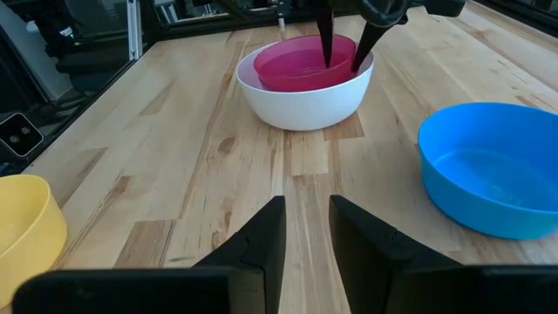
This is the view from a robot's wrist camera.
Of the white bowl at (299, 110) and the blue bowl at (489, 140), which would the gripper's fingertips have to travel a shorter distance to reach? the white bowl
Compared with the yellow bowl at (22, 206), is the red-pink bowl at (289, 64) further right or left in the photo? right
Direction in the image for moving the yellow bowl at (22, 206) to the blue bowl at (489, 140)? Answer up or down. up
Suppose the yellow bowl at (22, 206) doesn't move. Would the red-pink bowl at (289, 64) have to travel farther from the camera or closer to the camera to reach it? closer
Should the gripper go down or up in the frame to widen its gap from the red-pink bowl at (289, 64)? down
